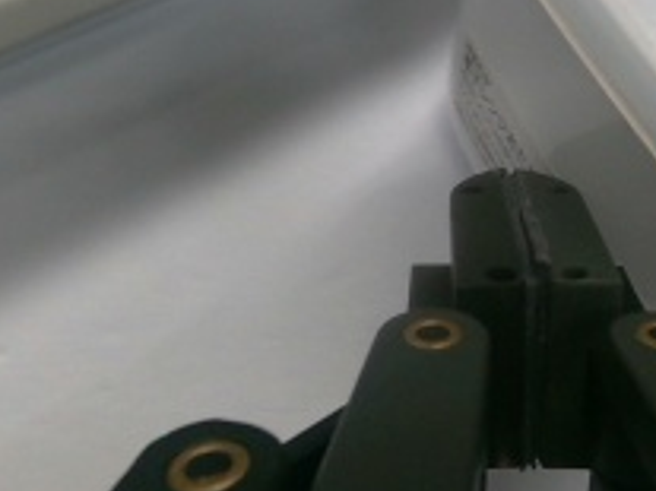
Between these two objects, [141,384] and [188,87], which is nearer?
[141,384]

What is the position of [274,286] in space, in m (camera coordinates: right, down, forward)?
(-0.009, 0.007, 0.123)

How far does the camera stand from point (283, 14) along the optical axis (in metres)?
0.152

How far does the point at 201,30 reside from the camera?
0.492 feet

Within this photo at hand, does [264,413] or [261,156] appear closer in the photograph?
[264,413]

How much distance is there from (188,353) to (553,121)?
69 mm

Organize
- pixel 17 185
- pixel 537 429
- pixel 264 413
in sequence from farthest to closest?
1. pixel 17 185
2. pixel 264 413
3. pixel 537 429

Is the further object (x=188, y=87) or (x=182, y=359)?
(x=188, y=87)

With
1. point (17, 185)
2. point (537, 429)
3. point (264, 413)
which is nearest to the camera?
point (537, 429)

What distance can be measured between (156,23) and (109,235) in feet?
0.164

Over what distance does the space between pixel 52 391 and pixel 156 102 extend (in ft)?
0.188

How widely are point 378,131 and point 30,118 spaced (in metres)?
0.064

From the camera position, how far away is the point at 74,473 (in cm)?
10.9

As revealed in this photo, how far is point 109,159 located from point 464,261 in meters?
0.077

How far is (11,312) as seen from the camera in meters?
0.121

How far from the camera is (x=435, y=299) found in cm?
8.8

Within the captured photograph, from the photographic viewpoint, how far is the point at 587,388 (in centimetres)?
7.8

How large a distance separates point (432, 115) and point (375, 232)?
1.19 inches

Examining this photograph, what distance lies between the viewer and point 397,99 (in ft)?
0.466

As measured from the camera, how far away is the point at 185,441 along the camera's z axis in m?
0.066

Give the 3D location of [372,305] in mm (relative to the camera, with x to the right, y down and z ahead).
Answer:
(8, 10, 121)

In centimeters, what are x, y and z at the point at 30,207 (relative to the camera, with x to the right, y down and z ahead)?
(-5.0, -0.7, 13.0)

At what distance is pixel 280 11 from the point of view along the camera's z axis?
15.3 centimetres
